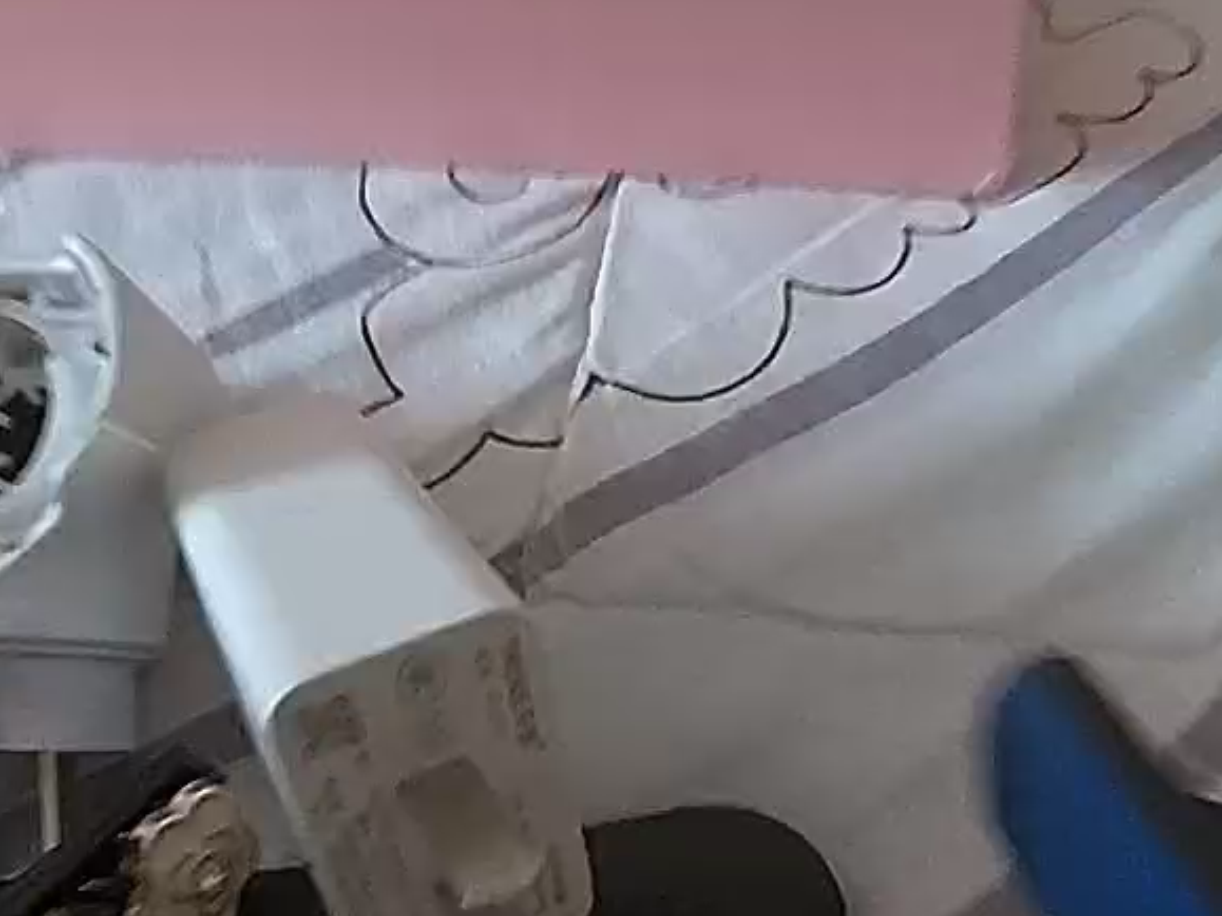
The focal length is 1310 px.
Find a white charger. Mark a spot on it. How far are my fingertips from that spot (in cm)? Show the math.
Where the fingertips would meet: pixel (482, 671), depth ≈ 12.9 cm
White charger: pixel (376, 651), depth ≈ 9.4 cm
Ahead = object depth - fingertip depth = 9.4 - 12.9 = -3.5 cm
Right of the fingertips ≈ -0.8 cm
Down from the fingertips ≈ -1.2 cm
Straight-line distance = √(ahead² + right² + down²) = √((-3.5)² + (-0.8)² + (-1.2)²) = 3.8 cm
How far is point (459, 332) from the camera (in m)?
0.182
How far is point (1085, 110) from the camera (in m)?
0.191
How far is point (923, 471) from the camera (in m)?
0.151
